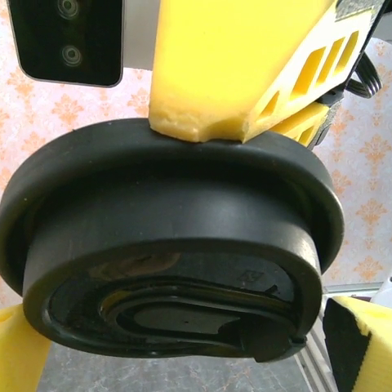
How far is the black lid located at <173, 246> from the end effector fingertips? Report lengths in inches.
1.8 in
